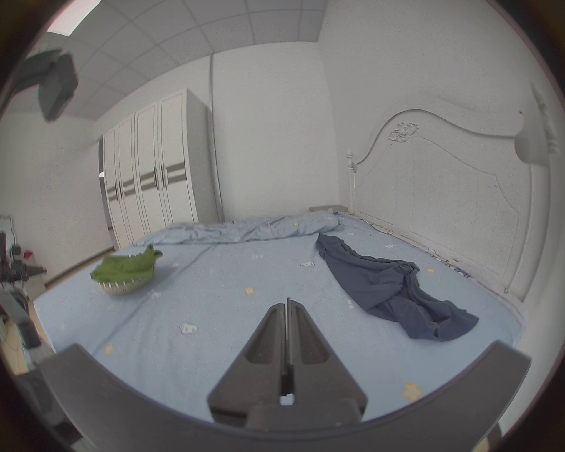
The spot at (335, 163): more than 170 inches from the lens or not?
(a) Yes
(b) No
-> b
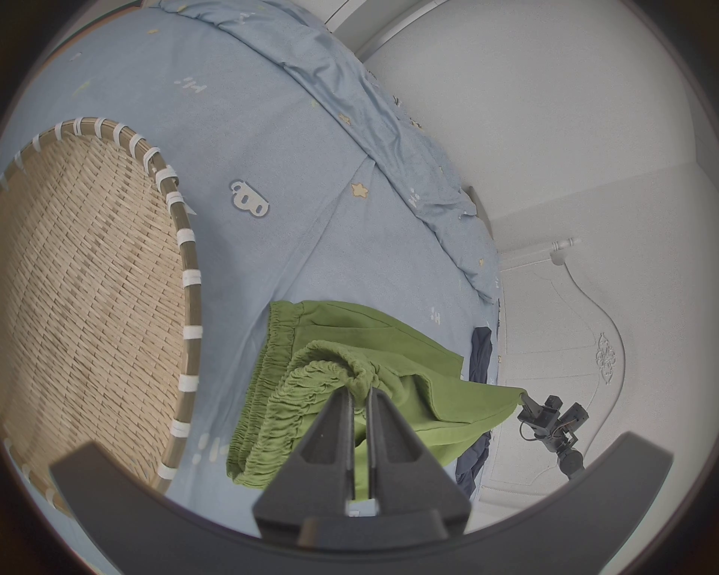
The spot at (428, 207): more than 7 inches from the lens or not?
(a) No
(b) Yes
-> b
